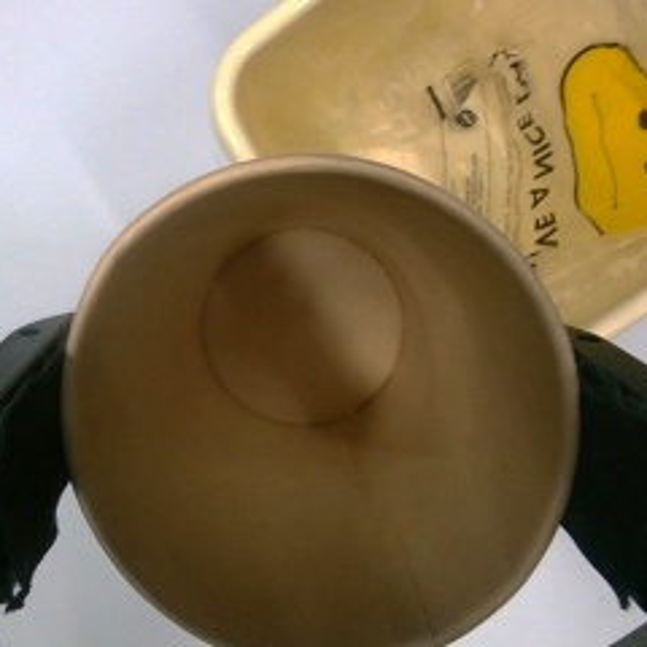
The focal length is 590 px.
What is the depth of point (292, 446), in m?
0.153
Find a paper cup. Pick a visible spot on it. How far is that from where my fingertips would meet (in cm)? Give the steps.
Where the fingertips would meet: at (285, 357), depth ≈ 11.2 cm
Paper cup: at (316, 405), depth ≈ 16.4 cm
Forward = object depth − fingertip depth = 16.4 − 11.2 = 5.2 cm
Right of the fingertips ≈ 1.3 cm
Down from the fingertips ≈ 1.7 cm
Distance = √(forward² + right² + down²) = √(5.2² + 1.3² + 1.7²) = 5.6 cm
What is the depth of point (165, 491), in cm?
9.7
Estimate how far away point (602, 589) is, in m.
0.356
